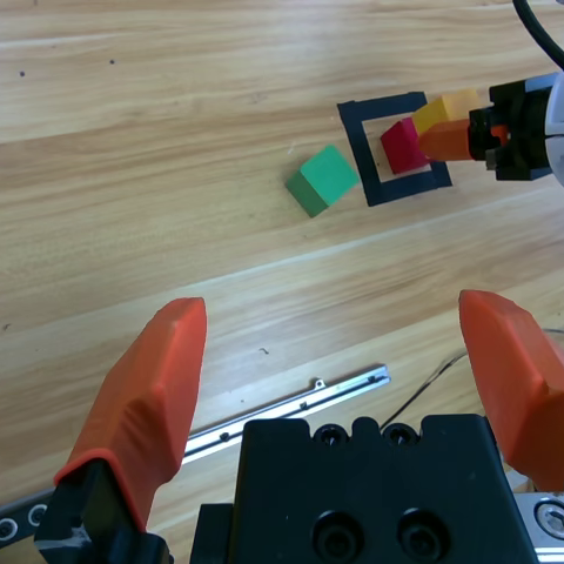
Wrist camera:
Suppose two grippers wait at opposite side edges of the image. Which one, left or right, has the shorter reach to the red cube at pixel 404,153? Answer: right
If the green cube at pixel 326,176 is handed over to where the small matte yellow cube at pixel 454,106 sits, which way does it travel in the image, right or left? Answer: right
After a horizontal flip of the picture, would the green cube at pixel 326,176 sit further to the left or right than the small matte yellow cube at pixel 454,106? Answer: right
